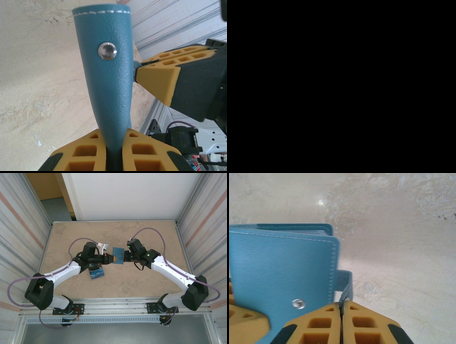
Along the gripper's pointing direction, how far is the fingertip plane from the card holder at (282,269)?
Around 0.010 m
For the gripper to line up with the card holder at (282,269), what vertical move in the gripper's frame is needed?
Up 0.024 m
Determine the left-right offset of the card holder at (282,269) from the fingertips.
Left 0.040 m
